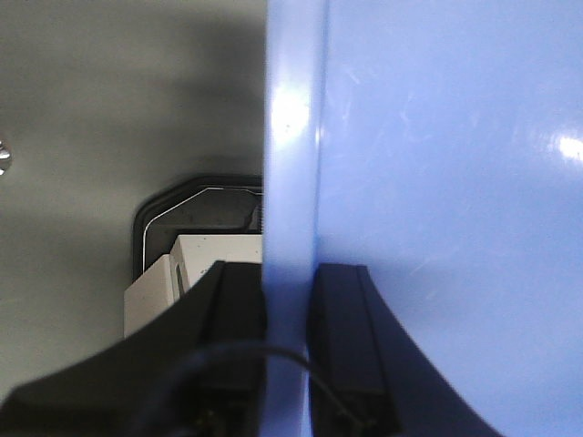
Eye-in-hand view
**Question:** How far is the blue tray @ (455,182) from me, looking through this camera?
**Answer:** About 5.0 inches from the camera.

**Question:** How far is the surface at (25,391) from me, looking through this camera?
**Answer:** About 2.4 inches from the camera.

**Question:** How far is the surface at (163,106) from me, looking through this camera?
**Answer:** About 36.6 inches from the camera.

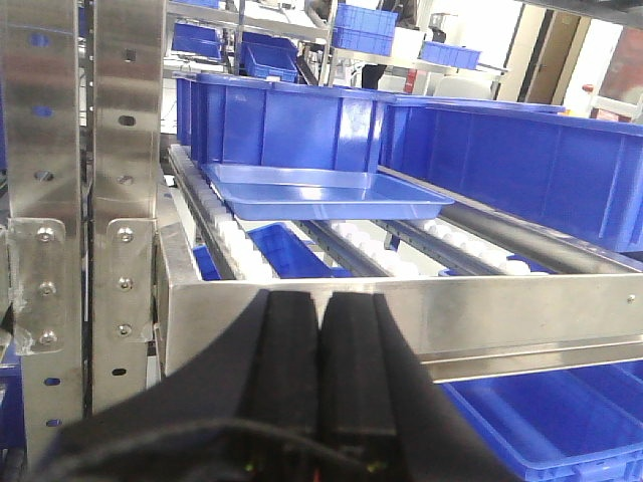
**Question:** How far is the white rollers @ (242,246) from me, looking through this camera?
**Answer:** About 19.9 inches from the camera.

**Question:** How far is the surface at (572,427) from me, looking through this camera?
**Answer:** About 39.6 inches from the camera.

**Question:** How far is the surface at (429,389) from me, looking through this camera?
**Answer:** About 3.2 inches from the camera.

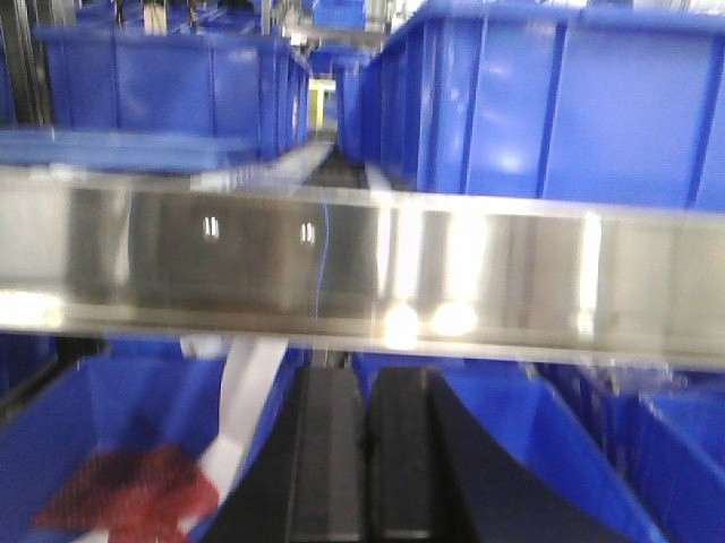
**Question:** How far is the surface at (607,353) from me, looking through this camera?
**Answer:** About 14.6 inches from the camera.

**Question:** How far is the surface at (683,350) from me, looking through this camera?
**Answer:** About 14.6 inches from the camera.

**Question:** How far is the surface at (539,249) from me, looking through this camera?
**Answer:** About 13.8 inches from the camera.

